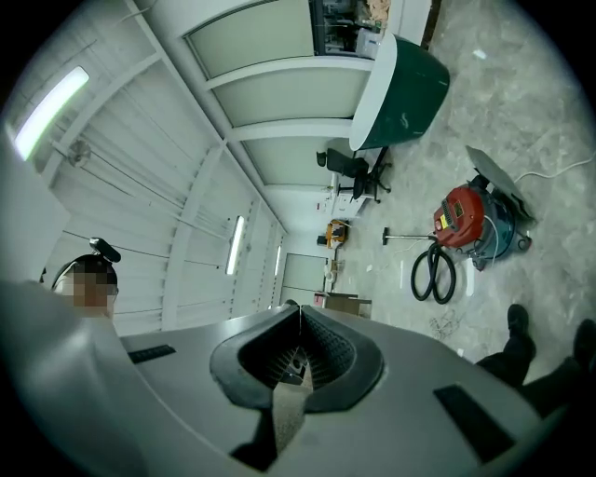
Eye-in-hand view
The estimated depth of the point at (244, 177) from the camera is 289 cm.
Looking at the point at (325, 174) and the point at (296, 203), what sits nearer the lens is the point at (325, 174).
From the viewpoint of this photo, the point at (291, 165) is 287 cm away.
Weighing the point at (218, 210) against the point at (255, 196) for camera distance, the nearer is the point at (218, 210).
The straight-line distance between the point at (291, 165) and the point at (255, 196) is 145 cm.
Looking through the camera, the point at (415, 161) is about 113 cm away.
